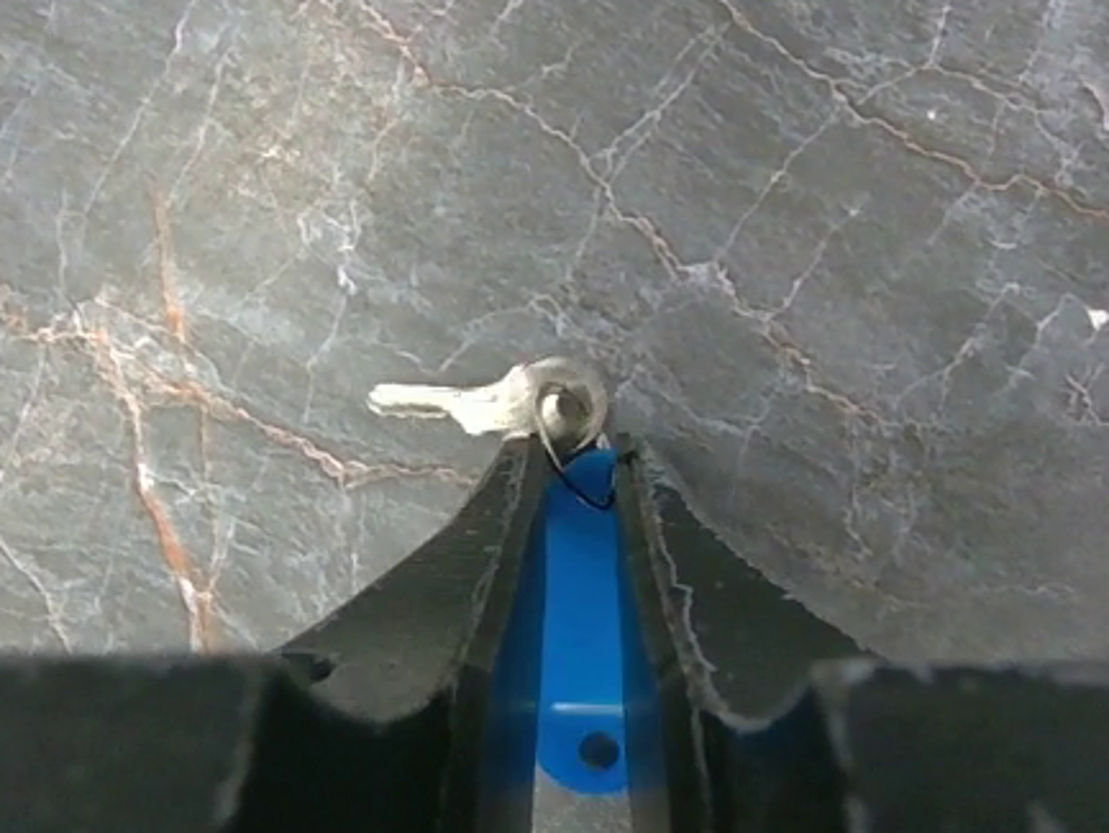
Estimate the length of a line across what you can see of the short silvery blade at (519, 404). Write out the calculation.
Real span ≈ 3.4 cm
Opposite edges: (370, 404), (608, 404)
Span in pixels = 608 - 370 = 238 px
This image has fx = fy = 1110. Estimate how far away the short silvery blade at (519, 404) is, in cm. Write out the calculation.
Distance = focal length × real span / span in pixels = 1110 × 3.4 / 238 = 15.9 cm
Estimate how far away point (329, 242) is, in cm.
15.7
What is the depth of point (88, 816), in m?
0.031
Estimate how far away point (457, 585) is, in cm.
9.4
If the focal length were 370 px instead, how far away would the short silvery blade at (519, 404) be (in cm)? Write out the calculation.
Distance = focal length × real span / span in pixels = 370 × 3.4 / 238 = 5.3 cm
